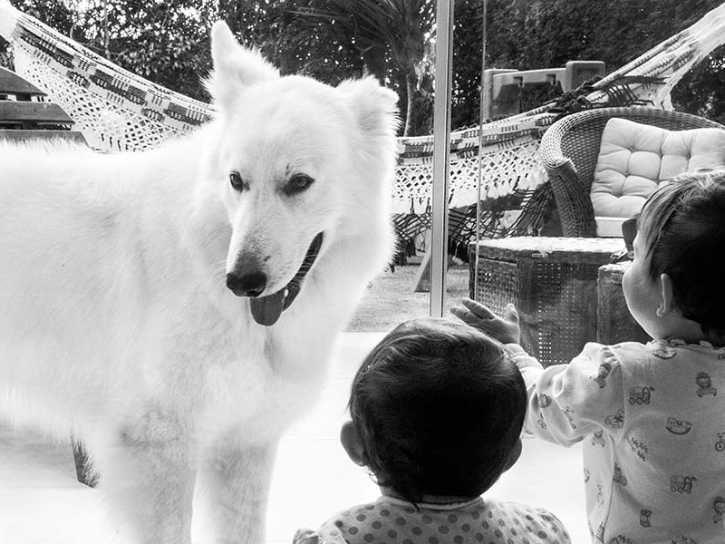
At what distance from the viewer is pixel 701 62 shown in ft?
7.22

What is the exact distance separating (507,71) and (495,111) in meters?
0.12

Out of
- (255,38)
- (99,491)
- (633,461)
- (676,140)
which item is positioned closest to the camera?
(633,461)

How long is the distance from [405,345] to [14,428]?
1222 mm

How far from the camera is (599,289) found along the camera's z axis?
2383 millimetres

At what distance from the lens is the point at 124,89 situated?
1.57 metres

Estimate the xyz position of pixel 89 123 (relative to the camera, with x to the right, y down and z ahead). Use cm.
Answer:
(-56, -30, 158)

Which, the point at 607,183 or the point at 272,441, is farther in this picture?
the point at 607,183

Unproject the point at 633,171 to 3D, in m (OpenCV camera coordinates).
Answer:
(0.79, -0.29, 2.21)

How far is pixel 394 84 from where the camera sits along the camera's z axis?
191cm

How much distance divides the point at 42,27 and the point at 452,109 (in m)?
1.05

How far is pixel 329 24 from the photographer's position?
178cm

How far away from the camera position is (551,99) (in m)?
2.24

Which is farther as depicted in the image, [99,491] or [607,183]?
[607,183]

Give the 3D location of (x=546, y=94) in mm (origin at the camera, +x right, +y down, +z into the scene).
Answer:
(539, -520, 2234)

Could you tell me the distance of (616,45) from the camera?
2.19 metres

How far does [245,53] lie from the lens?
4.42 ft

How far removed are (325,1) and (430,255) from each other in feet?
2.52

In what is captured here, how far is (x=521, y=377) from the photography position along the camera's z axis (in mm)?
833

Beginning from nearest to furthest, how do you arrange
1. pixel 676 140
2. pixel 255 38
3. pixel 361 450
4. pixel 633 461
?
pixel 361 450
pixel 633 461
pixel 255 38
pixel 676 140

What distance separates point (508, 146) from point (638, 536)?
1419 millimetres

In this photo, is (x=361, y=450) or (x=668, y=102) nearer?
(x=361, y=450)

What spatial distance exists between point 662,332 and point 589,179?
1284mm
